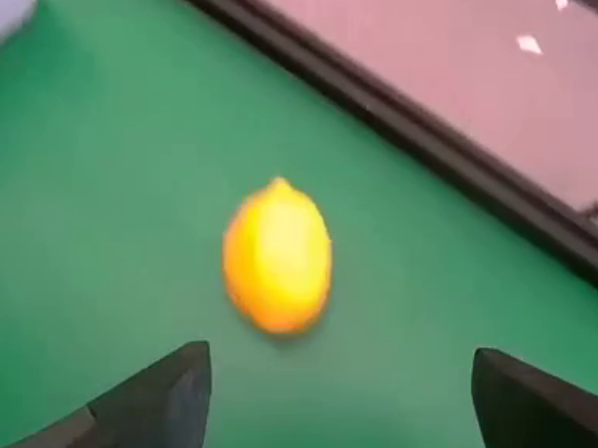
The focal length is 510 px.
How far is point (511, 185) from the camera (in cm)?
26.3
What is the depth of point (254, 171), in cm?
28.2
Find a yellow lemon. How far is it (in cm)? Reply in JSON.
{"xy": [277, 245], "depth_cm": 22.2}
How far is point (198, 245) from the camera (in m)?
0.271
